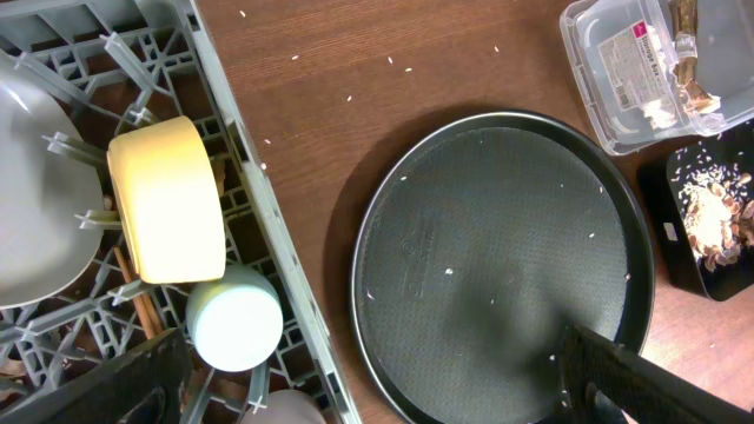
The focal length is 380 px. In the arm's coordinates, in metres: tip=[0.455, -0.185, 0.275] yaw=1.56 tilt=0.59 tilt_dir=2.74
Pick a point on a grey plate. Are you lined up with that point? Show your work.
Grey plate: at (35, 200)
Where the gripper would land: (305, 270)
Error right in the picture ≈ -0.209 m
Error up in the picture ≈ 0.058 m
Picture right, in the arm's axes = (cos(yaw), sin(yaw)) = (cos(1.56), sin(1.56)) = (0.011, 1.000)
Picture up, in the arm's axes = (-sin(yaw), cos(yaw)) = (-1.000, 0.011)
Move = error right * picture right + error up * picture up = -0.209 * (0.011, 1.000) + 0.058 * (-1.000, 0.011) = (-0.060, -0.208) m
New position = tip + move = (0.455, -0.185) + (-0.060, -0.208) = (0.395, -0.393) m
Length of the move = sqrt((-0.060)^2 + (-0.208)^2) = 0.216 m
Lined up (within 0.02 m)? 0.216 >= 0.02, so no
